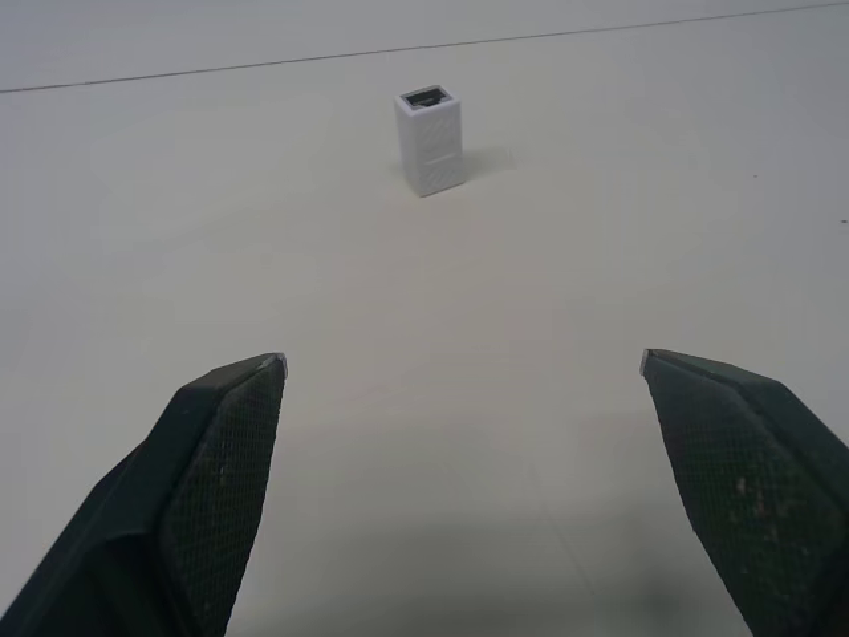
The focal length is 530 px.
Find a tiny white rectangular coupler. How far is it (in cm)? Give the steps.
Pixel: (429, 138)
Edges: (425, 87), (438, 193)
Size in pixels = sqrt((438 - 425)^2 + (193 - 87)^2) = 107 px
Real size: about 3.9 cm
Depth = focal length * real size / size in pixels = 530 * 3.9 / 107 = 19.3 cm
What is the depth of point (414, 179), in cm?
20.5
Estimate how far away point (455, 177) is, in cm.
20.9
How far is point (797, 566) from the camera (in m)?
0.061
